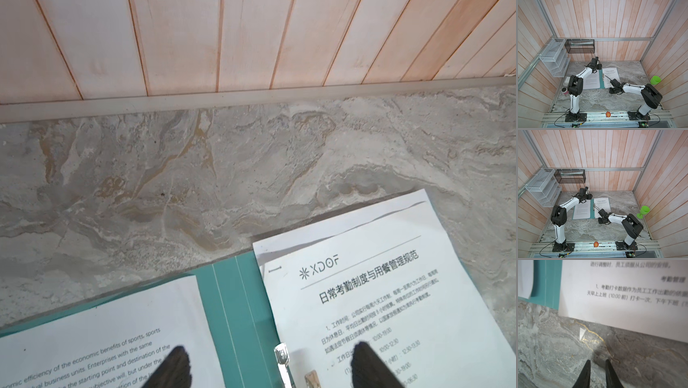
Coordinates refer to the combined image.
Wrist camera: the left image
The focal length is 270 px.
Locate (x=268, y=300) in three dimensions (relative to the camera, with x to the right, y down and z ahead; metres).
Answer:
(0.009, 0.086, 0.229)

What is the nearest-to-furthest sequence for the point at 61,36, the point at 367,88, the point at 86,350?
the point at 86,350 < the point at 61,36 < the point at 367,88

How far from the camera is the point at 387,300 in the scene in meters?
0.247

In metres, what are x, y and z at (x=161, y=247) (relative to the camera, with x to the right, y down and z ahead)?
(-0.081, 0.042, 0.231)

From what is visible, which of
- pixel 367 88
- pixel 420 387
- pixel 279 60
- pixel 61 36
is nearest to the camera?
pixel 420 387

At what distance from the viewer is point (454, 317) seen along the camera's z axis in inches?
9.94

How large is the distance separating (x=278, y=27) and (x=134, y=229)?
236 mm

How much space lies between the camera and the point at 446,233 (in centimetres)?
29.1

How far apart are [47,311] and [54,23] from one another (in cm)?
21.2

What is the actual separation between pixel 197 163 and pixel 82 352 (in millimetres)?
164

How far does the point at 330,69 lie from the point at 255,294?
0.924 feet

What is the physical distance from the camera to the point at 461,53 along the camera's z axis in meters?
0.395

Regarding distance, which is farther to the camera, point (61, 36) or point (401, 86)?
point (401, 86)

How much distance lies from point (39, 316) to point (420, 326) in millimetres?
315

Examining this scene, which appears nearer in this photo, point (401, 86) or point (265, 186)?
point (265, 186)

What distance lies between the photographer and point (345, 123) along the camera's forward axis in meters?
0.326

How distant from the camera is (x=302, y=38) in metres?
0.306

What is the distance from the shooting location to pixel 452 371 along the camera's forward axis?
0.763ft

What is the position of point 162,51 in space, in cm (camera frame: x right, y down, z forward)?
(-9.4, -13.1, 27.6)

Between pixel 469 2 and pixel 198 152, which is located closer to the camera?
pixel 198 152

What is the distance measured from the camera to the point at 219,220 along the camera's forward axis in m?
0.250

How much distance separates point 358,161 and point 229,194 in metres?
0.155

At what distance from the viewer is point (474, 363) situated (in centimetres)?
23.9
